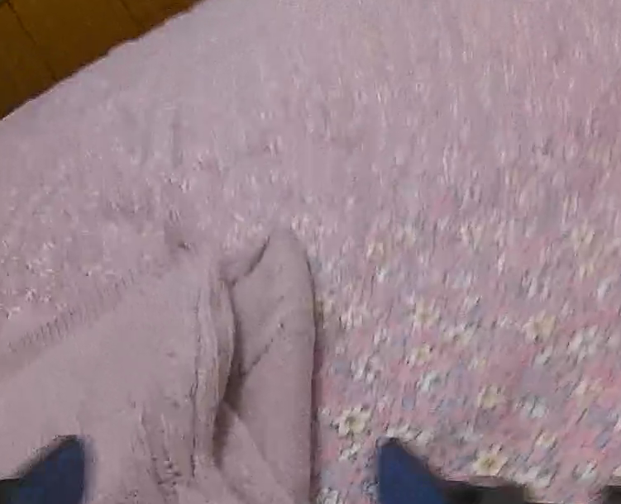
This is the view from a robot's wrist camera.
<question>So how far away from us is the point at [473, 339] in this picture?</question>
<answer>approximately 21.0 cm</answer>
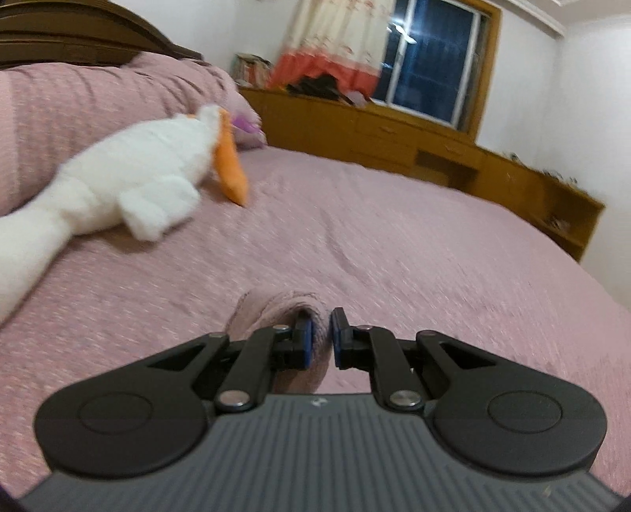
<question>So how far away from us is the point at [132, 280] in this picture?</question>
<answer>approximately 35.7 cm</answer>
